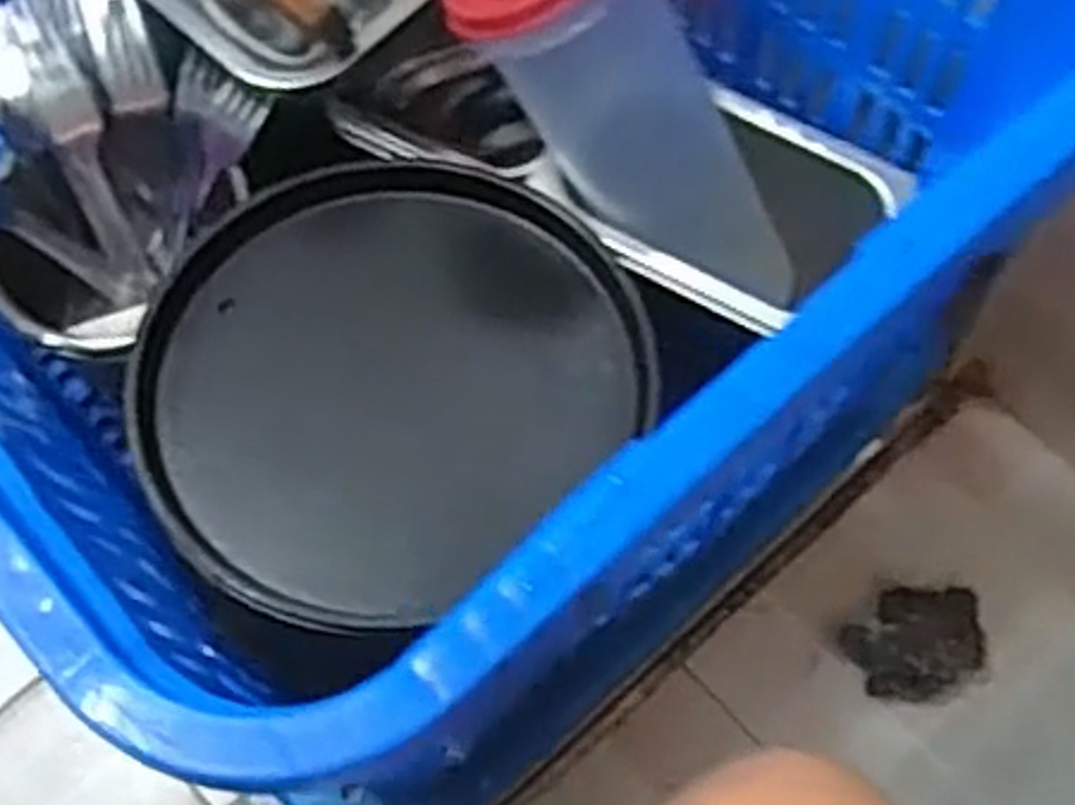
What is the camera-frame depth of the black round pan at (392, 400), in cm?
63.4
